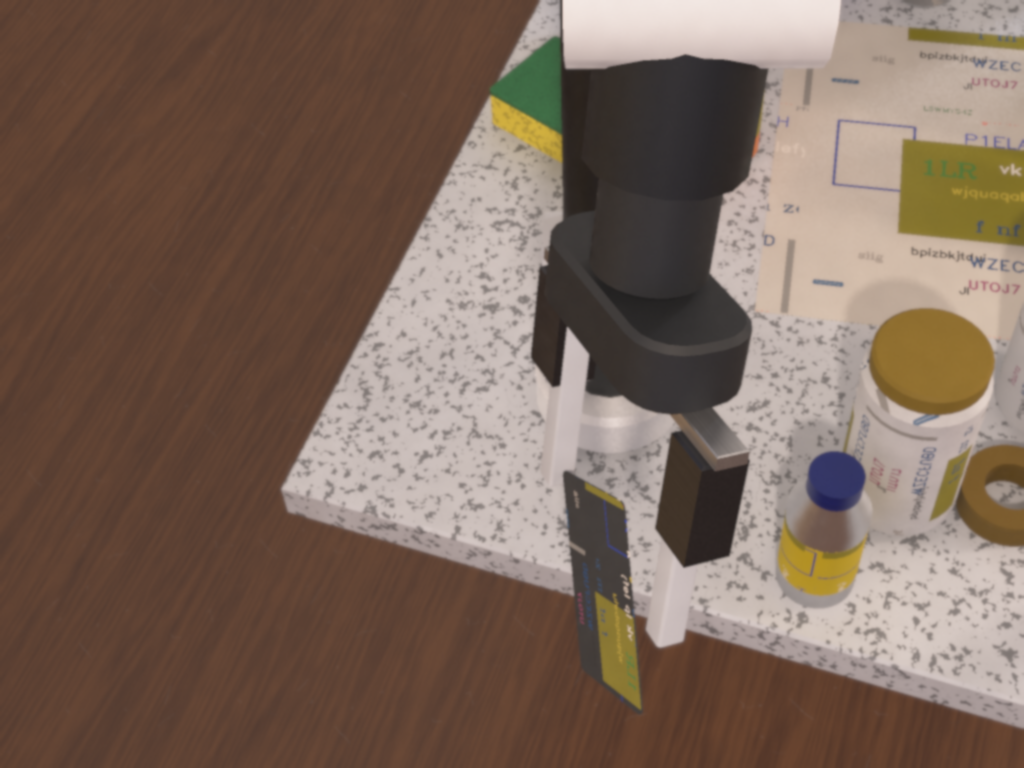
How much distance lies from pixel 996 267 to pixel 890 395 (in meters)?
0.26

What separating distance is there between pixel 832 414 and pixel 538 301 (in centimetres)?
42.7

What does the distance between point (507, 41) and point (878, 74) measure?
1.02 meters

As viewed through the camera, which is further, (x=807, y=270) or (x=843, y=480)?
(x=807, y=270)

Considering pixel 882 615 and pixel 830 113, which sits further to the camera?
pixel 830 113

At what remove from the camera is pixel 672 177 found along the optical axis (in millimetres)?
468

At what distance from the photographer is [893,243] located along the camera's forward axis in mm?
1050

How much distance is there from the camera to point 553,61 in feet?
3.69

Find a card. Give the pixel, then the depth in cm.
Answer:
(603, 589), 60.3 cm

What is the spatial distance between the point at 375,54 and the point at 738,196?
44.10 inches

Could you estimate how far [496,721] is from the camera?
1509 millimetres

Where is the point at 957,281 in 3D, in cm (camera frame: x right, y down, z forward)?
(29.5, -6.8, 102.8)

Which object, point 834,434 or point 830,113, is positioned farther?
point 830,113

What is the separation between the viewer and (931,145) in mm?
1104

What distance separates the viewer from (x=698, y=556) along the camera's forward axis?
0.52 metres

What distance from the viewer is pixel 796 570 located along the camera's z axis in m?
0.86

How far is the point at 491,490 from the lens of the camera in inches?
37.20

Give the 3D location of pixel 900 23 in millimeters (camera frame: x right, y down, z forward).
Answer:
(296, -275, 1184)
